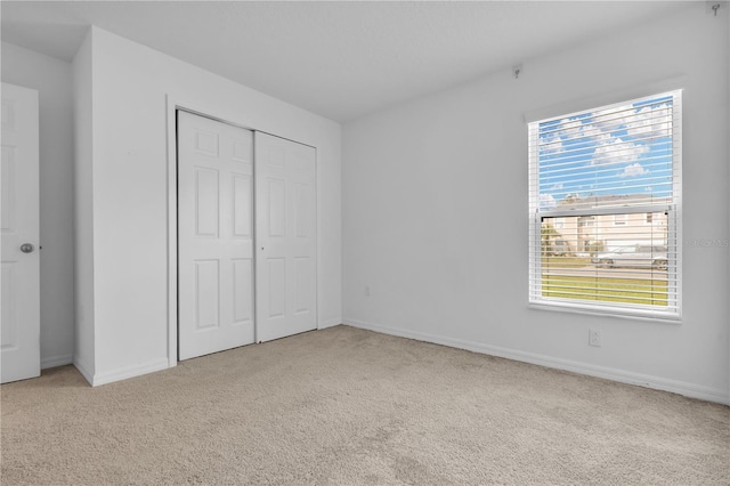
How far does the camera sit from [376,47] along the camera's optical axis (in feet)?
9.07

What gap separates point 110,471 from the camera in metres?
1.53

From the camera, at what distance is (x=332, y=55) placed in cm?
288

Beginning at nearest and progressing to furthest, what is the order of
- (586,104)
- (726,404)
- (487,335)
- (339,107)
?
(726,404) < (586,104) < (487,335) < (339,107)

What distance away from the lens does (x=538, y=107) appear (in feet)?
9.62

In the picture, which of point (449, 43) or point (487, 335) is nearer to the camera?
point (449, 43)

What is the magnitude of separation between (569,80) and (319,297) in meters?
3.17

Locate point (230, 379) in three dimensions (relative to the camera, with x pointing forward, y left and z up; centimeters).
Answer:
(259, 97, -99)

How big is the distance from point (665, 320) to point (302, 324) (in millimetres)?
3170

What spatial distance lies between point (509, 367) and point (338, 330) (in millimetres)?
1926

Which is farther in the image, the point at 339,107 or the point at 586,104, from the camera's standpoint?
the point at 339,107

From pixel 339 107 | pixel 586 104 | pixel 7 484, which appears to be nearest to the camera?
pixel 7 484

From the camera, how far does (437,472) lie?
60.1 inches

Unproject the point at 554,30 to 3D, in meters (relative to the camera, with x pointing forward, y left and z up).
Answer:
(2.54, -1.35, 1.51)

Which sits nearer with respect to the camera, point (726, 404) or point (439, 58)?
point (726, 404)

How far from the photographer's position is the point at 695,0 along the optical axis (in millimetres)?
2213

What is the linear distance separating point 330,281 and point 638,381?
3.00 m

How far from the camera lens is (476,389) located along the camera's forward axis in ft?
7.95

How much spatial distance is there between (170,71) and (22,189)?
1390 mm

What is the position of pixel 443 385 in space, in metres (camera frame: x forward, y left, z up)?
(2.50, -0.55, -0.99)

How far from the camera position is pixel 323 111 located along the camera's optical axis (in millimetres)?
4043

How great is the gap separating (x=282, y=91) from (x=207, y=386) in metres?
2.73

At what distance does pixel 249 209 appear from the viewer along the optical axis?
352 centimetres
